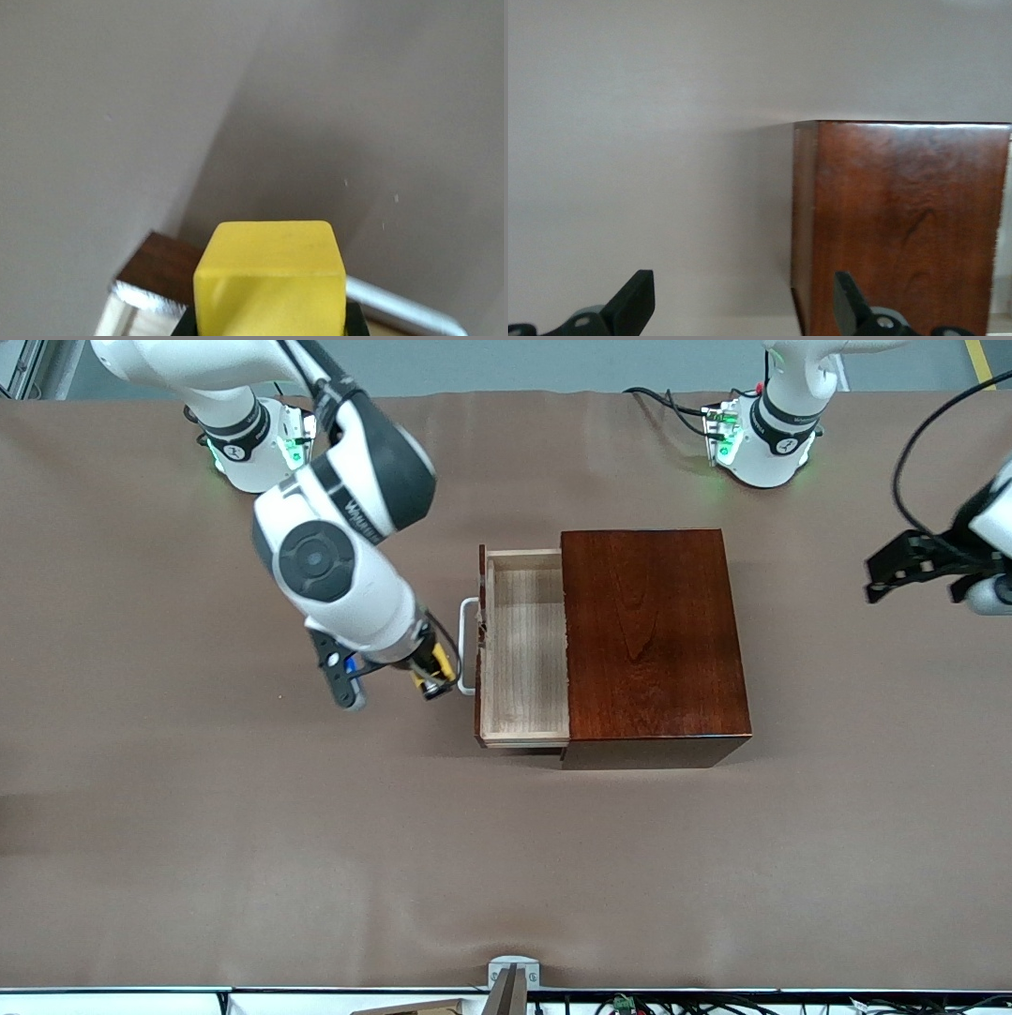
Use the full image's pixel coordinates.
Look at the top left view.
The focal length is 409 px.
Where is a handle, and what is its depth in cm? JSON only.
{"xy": [409, 311], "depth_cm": 28.0}
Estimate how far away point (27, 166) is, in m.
0.389
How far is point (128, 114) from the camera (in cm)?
38.1
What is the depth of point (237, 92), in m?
0.380
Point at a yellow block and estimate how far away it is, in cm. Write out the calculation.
Pixel: (269, 309)
Endpoints: (195, 311), (345, 311)
Size in the image = 345 − 195 = 150 px
Physical size ≈ 5.0 cm
Distance from the camera = focal length × physical size ÷ size in the image = 409 × 5.0 ÷ 150 = 13.6 cm
